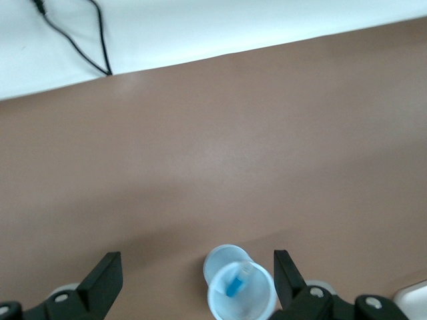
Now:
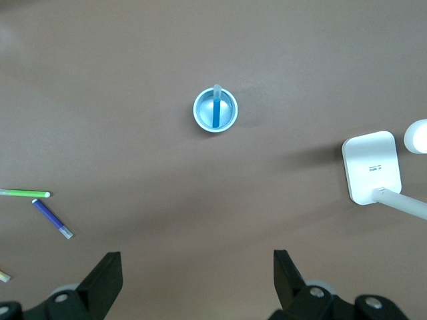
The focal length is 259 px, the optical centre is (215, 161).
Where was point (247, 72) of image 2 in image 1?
[267, 214]
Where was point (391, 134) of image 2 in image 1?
out of view
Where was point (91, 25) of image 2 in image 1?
[43, 159]
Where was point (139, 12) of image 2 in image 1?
[116, 140]
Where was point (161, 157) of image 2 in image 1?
out of view
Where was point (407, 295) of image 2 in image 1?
out of view
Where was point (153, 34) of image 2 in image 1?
[136, 169]
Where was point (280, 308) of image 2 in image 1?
on the gripper
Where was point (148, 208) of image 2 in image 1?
out of view
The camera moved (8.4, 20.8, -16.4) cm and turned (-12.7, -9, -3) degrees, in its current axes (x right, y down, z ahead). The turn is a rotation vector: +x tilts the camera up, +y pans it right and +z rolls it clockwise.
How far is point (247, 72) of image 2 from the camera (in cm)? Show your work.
In image 1: (267, 214)
Lens distortion: small
With the camera's turn undone = (267, 214) rotated by (12.7, 9, 3) degrees = (308, 161)
Parallax in y = 161 - 72 = 89 px
Pixels from centre = 161 - 161 = 0 px
Depth = (focal length · move down - pixels from centre · move ahead) / parallax = (259 · 20.8 - 0 · (-16.4)) / 89 = (5387.2 - 0) / 89 = 5387.2 / 89 = 60.5 cm
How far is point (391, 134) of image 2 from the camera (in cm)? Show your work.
In image 1: out of view, so can't triangulate
Estimated depth ≈ 59.4 cm
